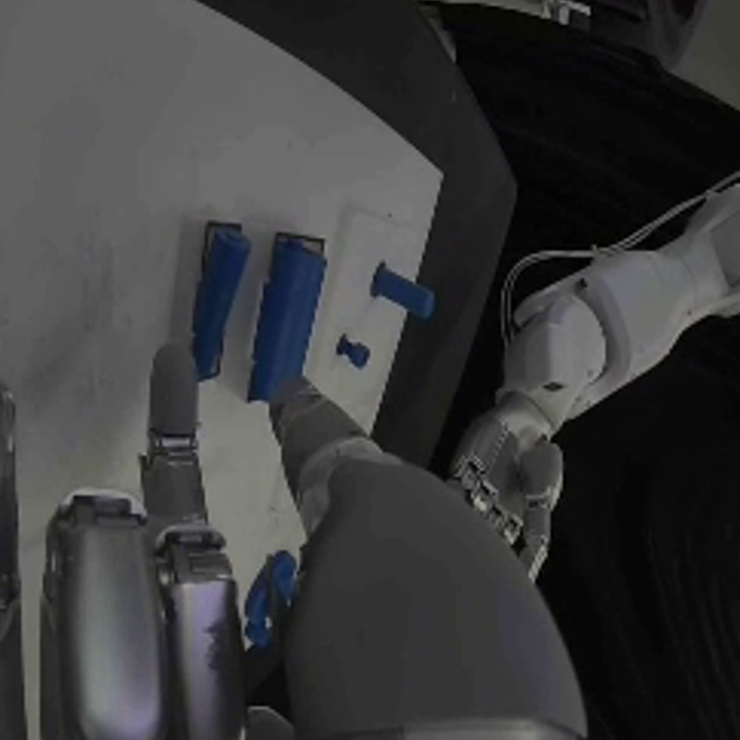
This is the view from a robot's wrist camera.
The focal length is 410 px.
The nearer to the camera, of the spot at 74,139 and the spot at 374,212, is the spot at 74,139.
The depth of the spot at 197,84 is 13cm.
Along the camera's viewing axis, the spot at 19,111 is 8cm out.
In this image, the depth of the spot at 340,246 is roughly 25cm.
The distance between the lens and the spot at 105,359 is 13cm.
